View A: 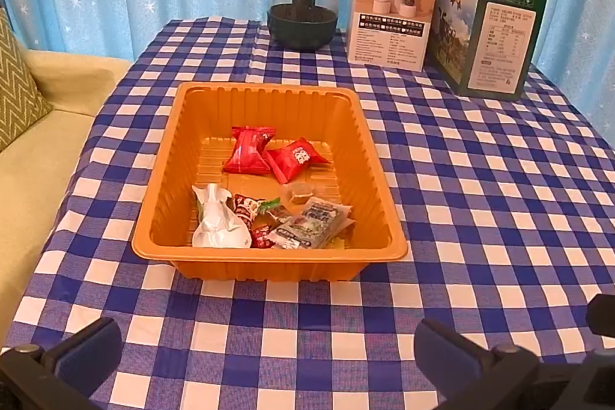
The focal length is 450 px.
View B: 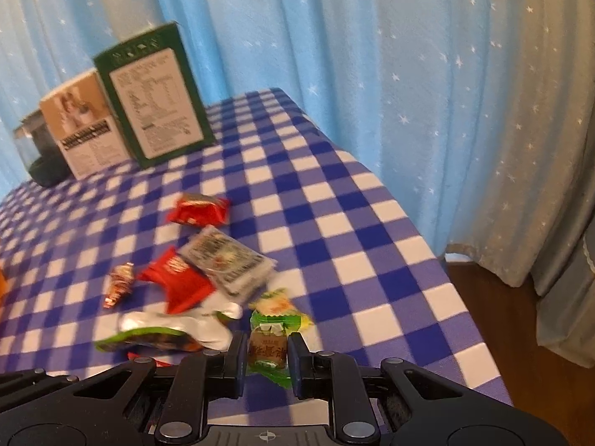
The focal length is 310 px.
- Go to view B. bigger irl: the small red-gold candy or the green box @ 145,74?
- The green box
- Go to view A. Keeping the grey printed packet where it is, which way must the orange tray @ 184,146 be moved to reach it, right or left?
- Right
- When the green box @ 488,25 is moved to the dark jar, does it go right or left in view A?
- Left
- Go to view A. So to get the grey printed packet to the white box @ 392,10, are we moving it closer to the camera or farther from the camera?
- Farther
